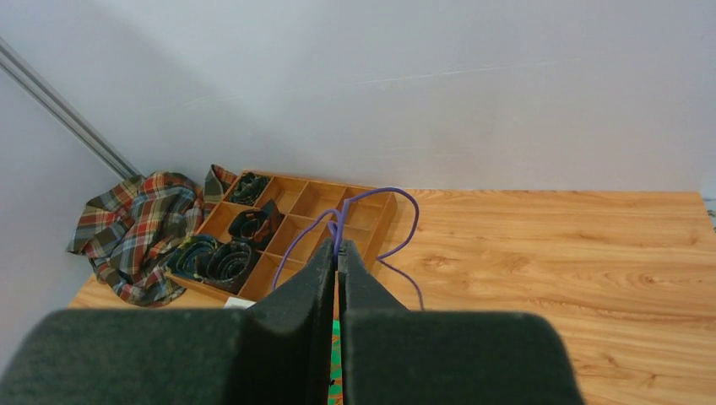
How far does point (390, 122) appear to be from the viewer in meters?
0.576

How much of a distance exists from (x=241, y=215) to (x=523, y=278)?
0.481 m

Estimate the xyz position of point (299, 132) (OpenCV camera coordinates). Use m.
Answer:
(-0.099, -0.121, 0.647)

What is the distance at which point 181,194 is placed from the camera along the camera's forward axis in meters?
0.802

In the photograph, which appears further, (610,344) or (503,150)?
(503,150)

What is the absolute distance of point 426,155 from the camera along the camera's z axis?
1.996 feet

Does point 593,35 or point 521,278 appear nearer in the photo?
point 593,35

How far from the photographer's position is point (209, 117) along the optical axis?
26.74 inches

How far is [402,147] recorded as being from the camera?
608 millimetres

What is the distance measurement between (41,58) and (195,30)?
37.8 cm

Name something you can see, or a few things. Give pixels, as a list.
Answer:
- purple cable [414, 207]

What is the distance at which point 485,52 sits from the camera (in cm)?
45.0

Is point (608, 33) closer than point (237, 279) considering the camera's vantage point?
Yes

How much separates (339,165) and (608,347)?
485 mm

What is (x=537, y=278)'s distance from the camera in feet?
1.665

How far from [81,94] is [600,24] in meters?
0.890

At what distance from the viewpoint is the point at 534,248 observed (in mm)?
537

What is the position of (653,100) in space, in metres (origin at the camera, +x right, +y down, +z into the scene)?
(0.365, -0.122, 0.439)
